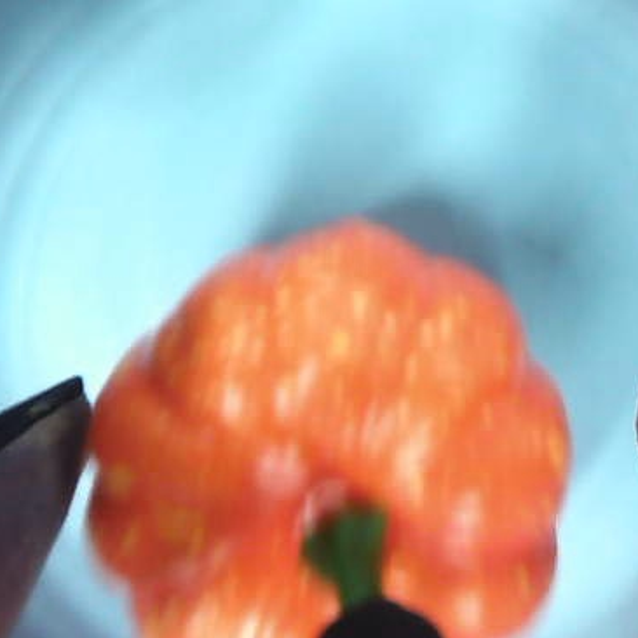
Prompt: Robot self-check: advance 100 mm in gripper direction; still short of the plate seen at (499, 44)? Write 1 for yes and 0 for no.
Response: 0

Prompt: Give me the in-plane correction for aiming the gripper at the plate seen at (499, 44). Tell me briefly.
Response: Approximately 28 mm to the right and 52 mm up.

